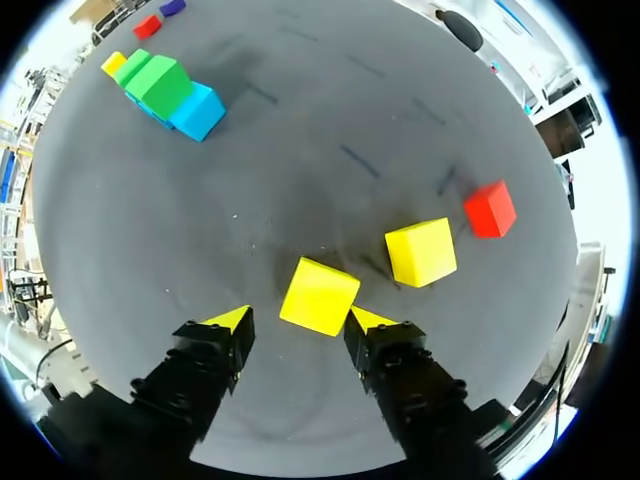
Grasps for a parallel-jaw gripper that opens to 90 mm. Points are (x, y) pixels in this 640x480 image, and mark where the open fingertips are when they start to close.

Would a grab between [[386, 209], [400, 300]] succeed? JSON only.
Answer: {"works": true}

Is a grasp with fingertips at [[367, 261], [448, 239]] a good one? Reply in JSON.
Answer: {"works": true}

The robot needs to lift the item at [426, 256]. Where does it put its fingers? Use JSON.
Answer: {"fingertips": [[356, 239], [454, 242]]}

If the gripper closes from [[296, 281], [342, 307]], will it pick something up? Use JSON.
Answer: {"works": false, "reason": "too_narrow"}

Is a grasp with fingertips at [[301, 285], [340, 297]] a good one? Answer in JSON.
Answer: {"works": false, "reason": "too_narrow"}

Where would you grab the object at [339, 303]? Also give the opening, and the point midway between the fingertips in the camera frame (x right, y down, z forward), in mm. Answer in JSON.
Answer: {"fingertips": [[272, 273], [366, 307]], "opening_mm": 59, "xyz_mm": [9, 33, 116]}

